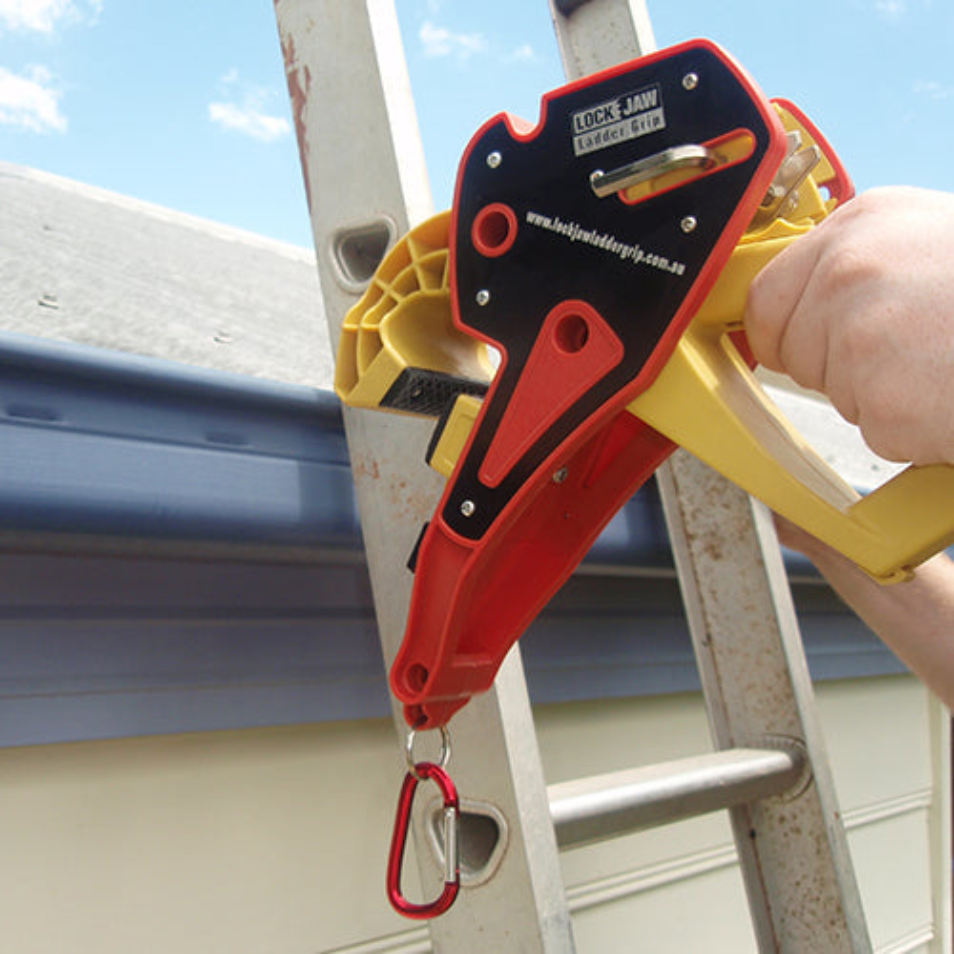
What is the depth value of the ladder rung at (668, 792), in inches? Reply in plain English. The camera is separated from the ladder rung at (668, 792) by 29.9 in.
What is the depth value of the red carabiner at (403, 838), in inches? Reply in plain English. The camera is separated from the red carabiner at (403, 838) by 24.9 in.
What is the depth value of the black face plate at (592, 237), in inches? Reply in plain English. The camera is separated from the black face plate at (592, 237) by 24.3 in.
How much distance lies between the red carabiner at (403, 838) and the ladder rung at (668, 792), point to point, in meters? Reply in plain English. A string stretched from the red carabiner at (403, 838) to the ladder rung at (668, 792) would measure 0.181 m.
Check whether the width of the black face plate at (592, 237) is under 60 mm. no
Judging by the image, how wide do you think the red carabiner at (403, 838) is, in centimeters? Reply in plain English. Width-wise, the red carabiner at (403, 838) comes in at 2.7 cm.
